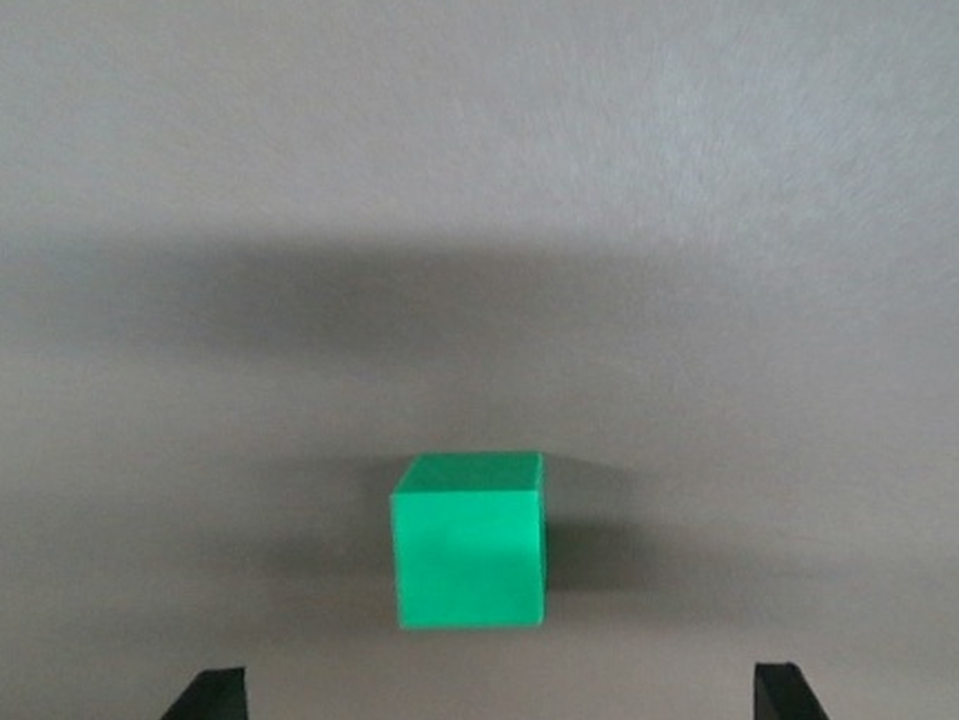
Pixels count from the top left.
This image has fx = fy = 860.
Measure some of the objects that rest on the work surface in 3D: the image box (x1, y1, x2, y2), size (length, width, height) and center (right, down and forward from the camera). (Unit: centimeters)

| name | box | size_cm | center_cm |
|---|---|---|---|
| green cube | [391, 451, 546, 629] | [3.6, 3.5, 3.5] | [0.0, 4.3, 22.0] |

